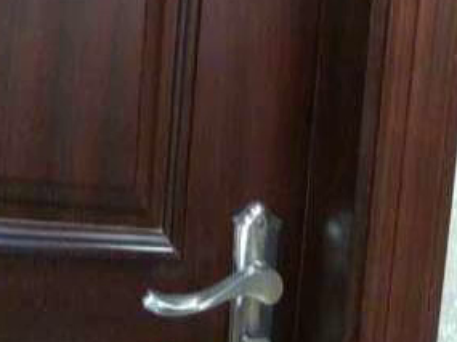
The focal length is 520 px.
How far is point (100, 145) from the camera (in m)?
0.439
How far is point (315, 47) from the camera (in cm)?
48.8
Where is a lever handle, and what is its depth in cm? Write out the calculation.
Location: (258, 283)
Endpoints: (142, 300), (280, 280)
Span in pixels = √((280 − 142)² + (300 − 280)²) = 139 px
Physical span ≈ 11.7 cm
Distance = focal length × physical span ÷ span in pixels = 520 × 11.7 ÷ 139 = 43.8 cm
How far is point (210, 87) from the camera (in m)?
0.463
